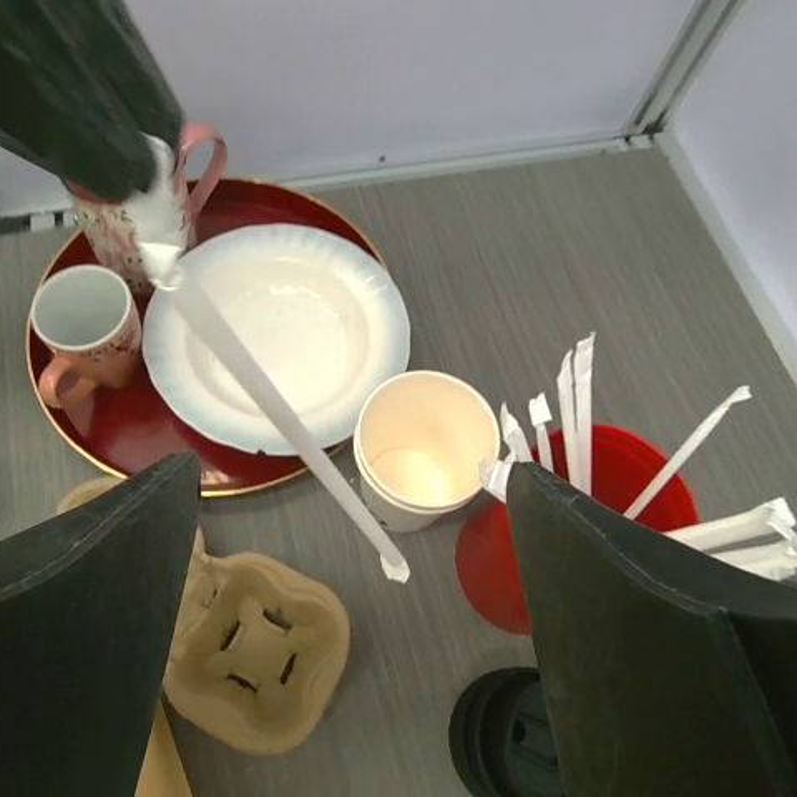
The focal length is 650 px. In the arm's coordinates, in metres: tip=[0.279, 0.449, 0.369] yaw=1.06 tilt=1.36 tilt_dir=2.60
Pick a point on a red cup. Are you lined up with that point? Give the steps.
Red cup: at (628, 460)
Where the gripper would land if lowered vertically: (307, 644)
Offset right in the image ≈ 0.184 m
Offset up in the image ≈ 0.093 m
Image right, in the arm's axes = (cos(yaw), sin(yaw)) = (cos(1.06), sin(1.06)) = (0.489, 0.872)
Image up, in the arm's axes = (-sin(yaw), cos(yaw)) = (-0.872, 0.489)
Move = offset right * image right + offset up * image up = 0.184 * (0.489, 0.872) + 0.093 * (-0.872, 0.489) = (0.009, 0.206) m
Goal = tip + move = (0.279, 0.449) + (0.009, 0.206) = (0.288, 0.655) m
Length of the move = sqrt(0.009^2 + 0.206^2) = 0.206 m
Lined up (within 0.02 m)? 0.206 >= 0.02, so no
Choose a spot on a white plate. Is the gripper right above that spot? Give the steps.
White plate: at (311, 303)
Where the gripper would land if lowered vertically: (307, 644)
Offset right in the image ≈ -0.008 m
Offset up in the image ≈ 0.274 m
Image right, in the arm's axes = (cos(yaw), sin(yaw)) = (cos(1.06), sin(1.06)) = (0.489, 0.872)
Image up, in the arm's axes = (-sin(yaw), cos(yaw)) = (-0.872, 0.489)
Move = offset right * image right + offset up * image up = -0.008 * (0.489, 0.872) + 0.274 * (-0.872, 0.489) = (-0.243, 0.127) m
Goal = tip + move = (0.279, 0.449) + (-0.243, 0.127) = (0.036, 0.576) m
Length of the move = sqrt((-0.243)^2 + 0.127^2) = 0.274 m
Lined up (within 0.02 m)? 0.274 >= 0.02, so no
